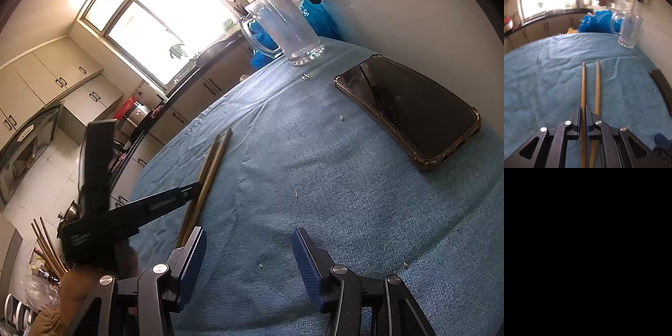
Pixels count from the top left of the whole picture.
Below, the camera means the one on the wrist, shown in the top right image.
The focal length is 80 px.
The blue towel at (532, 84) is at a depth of 15 cm.
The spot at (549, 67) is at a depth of 18 cm.
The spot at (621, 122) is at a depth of 12 cm.
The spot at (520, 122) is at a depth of 10 cm.
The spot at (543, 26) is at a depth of 80 cm.
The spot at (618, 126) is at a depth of 11 cm.
